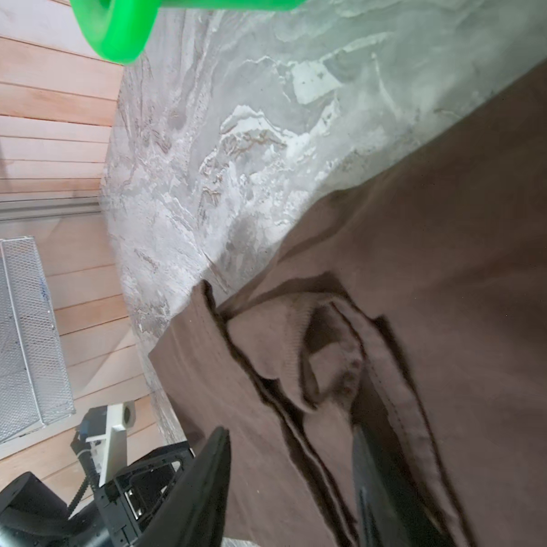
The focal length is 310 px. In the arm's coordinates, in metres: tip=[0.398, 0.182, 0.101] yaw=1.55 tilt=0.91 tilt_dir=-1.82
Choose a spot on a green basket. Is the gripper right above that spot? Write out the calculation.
Green basket: pixel (116, 23)
Where the gripper would land: (423, 348)
Error right in the picture ≈ -0.064 m
Error up in the picture ≈ 0.118 m
Picture right, in the arm's axes = (cos(yaw), sin(yaw)) = (cos(1.55), sin(1.55)) = (0.021, 1.000)
Picture up, in the arm's axes = (-sin(yaw), cos(yaw)) = (-1.000, 0.021)
Move = error right × picture right + error up × picture up = -0.064 × (0.021, 1.000) + 0.118 × (-1.000, 0.021) = (-0.119, -0.062) m
New position = tip + move = (0.398, 0.182) + (-0.119, -0.062) = (0.279, 0.120) m
Length of the move = √((-0.119)² + (-0.062)²) = 0.134 m
Lined up (within 0.02 m)? 0.134 ≥ 0.02, so no
